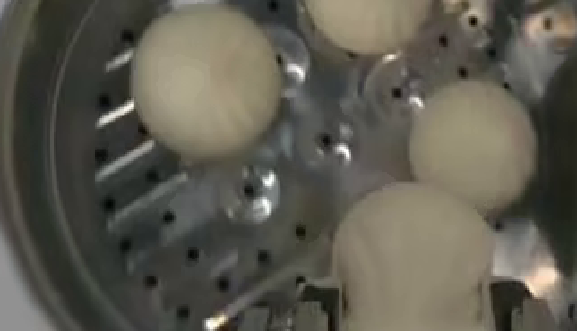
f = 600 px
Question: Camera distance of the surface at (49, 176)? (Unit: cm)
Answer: 29.9 centimetres.

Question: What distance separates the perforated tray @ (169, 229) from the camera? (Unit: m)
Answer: 0.323 metres.

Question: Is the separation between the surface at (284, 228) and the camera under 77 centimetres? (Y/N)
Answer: Y.

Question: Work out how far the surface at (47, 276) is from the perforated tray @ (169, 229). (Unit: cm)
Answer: 8.1 centimetres.

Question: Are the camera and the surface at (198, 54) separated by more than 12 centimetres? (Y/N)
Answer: Y.

